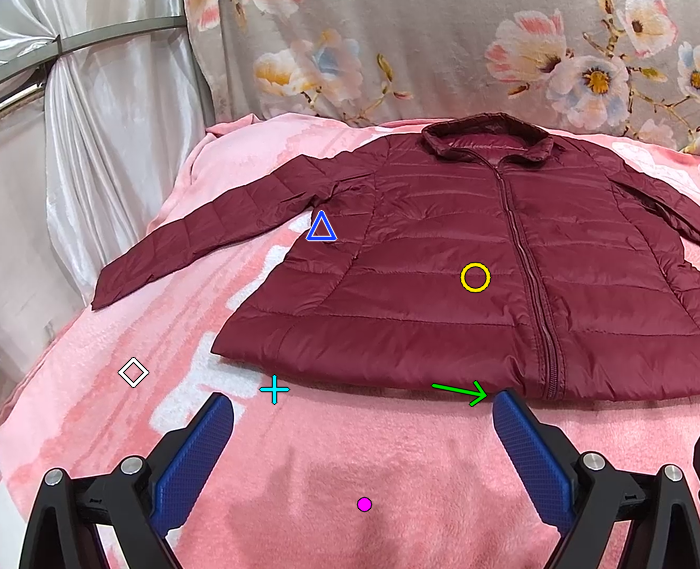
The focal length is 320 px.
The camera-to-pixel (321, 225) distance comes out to 16 in.
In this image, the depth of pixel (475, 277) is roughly 10 in.
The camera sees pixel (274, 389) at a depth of 10 in.
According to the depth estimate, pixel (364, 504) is 6 in from the camera.
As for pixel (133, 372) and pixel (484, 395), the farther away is pixel (133, 372).
